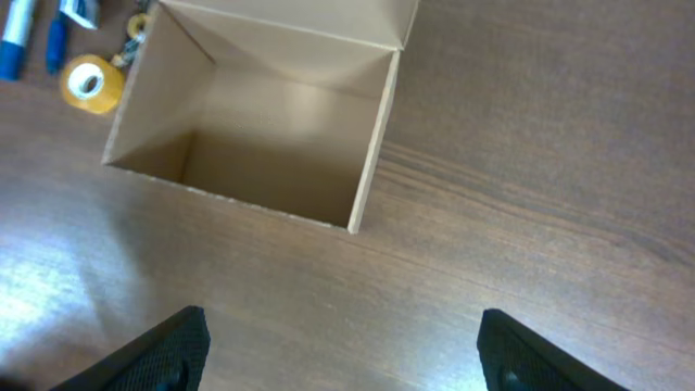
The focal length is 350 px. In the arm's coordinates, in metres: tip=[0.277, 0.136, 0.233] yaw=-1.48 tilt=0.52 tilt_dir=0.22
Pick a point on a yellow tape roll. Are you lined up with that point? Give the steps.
Yellow tape roll: at (92, 82)
Where the gripper would land: (364, 253)
Offset right in the picture ≈ -0.286 m
Offset up in the picture ≈ 0.176 m
Picture right, in the arm's axes = (cos(yaw), sin(yaw)) = (cos(-1.48), sin(-1.48)) = (0.091, -0.996)
Picture up, in the arm's axes = (-sin(yaw), cos(yaw)) = (0.996, 0.091)
Move = offset right * picture right + offset up * picture up = -0.286 * (0.091, -0.996) + 0.176 * (0.996, 0.091) = (0.149, 0.301) m
New position = tip + move = (0.277, 0.136) + (0.149, 0.301) = (0.426, 0.437) m
Length of the move = sqrt(0.149^2 + 0.301^2) = 0.336 m
Lined up (within 0.02 m)? 0.336 >= 0.02, so no
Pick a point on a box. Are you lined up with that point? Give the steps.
Box: at (250, 124)
Where the gripper would land: (364, 253)
Offset right in the picture ≈ -0.116 m
Offset up in the picture ≈ 0.128 m
Picture right, in the arm's axes = (cos(yaw), sin(yaw)) = (cos(-1.48), sin(-1.48)) = (0.091, -0.996)
Picture up, in the arm's axes = (-sin(yaw), cos(yaw)) = (0.996, 0.091)
Move = offset right * picture right + offset up * picture up = -0.116 * (0.091, -0.996) + 0.128 * (0.996, 0.091) = (0.117, 0.127) m
New position = tip + move = (0.277, 0.136) + (0.117, 0.127) = (0.394, 0.263) m
Length of the move = sqrt(0.117^2 + 0.127^2) = 0.173 m
Lined up (within 0.02 m)? 0.173 >= 0.02, so no
